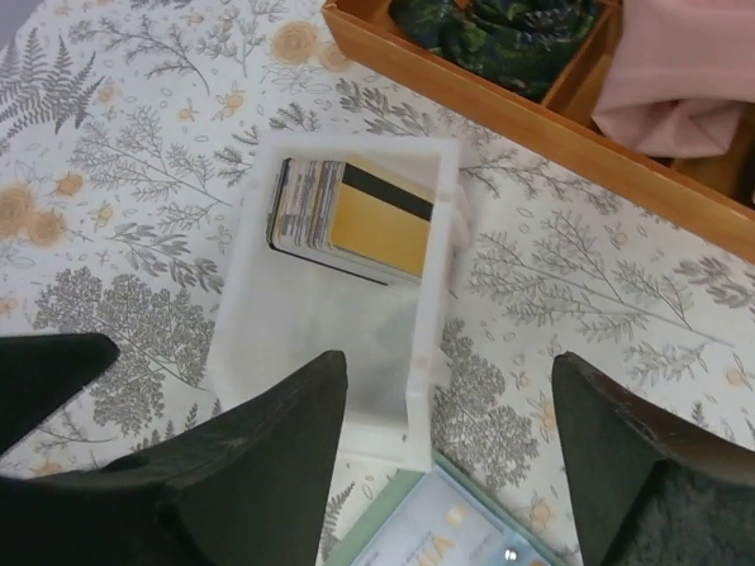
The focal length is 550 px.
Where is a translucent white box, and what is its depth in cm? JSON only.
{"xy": [298, 310], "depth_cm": 36.8}
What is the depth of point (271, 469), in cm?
8.9
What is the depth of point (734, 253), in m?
0.337
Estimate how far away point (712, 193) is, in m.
0.301
